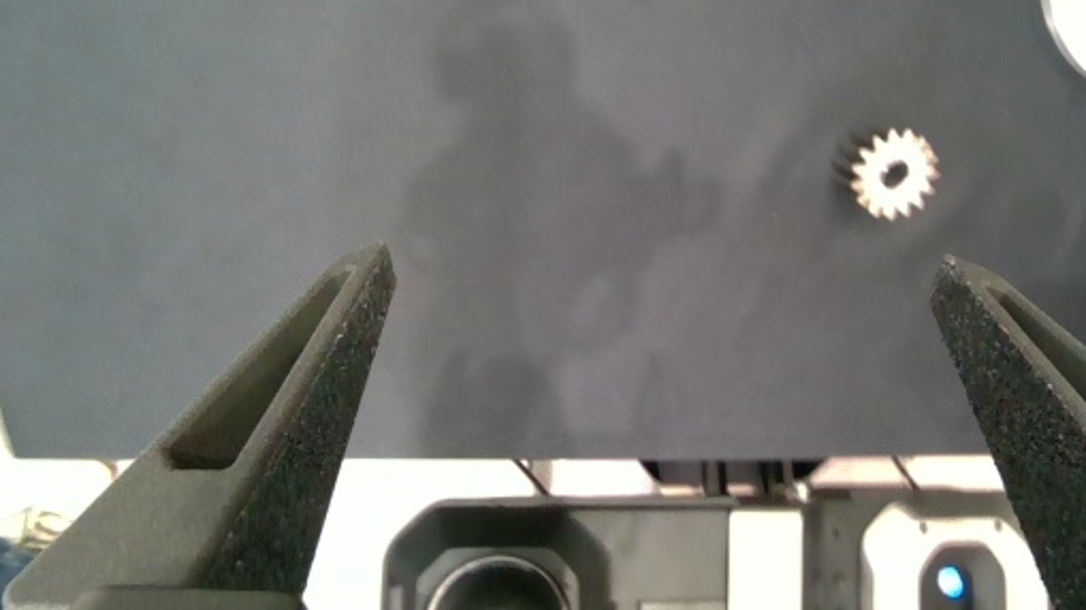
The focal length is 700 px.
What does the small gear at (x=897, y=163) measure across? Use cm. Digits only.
4.4
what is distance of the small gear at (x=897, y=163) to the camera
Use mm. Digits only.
338
